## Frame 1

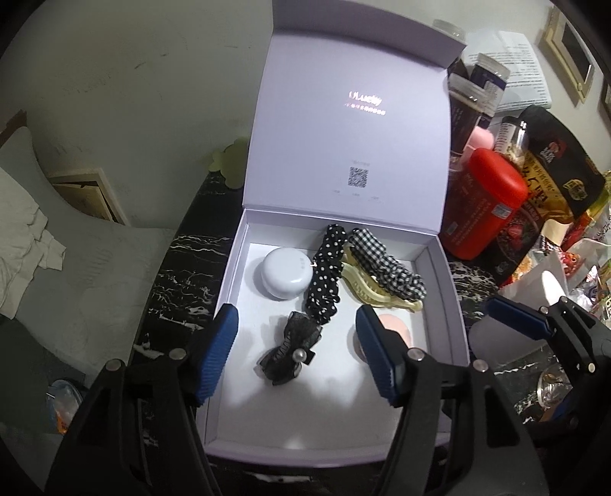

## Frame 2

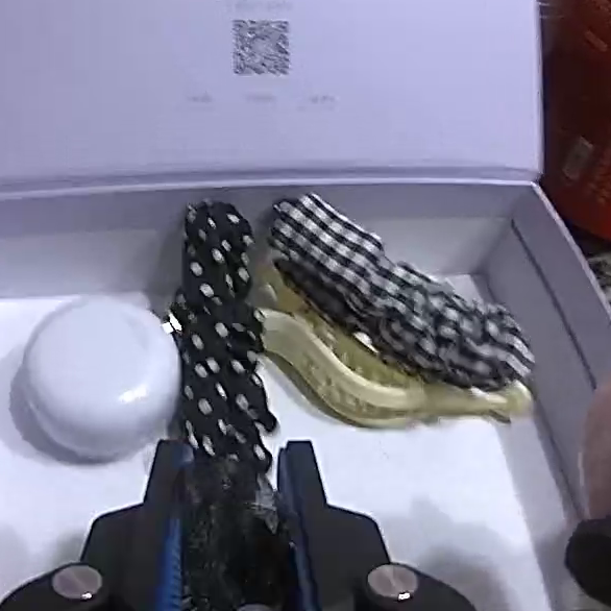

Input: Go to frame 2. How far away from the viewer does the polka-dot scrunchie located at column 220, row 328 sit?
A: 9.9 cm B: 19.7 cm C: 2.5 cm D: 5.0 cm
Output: B
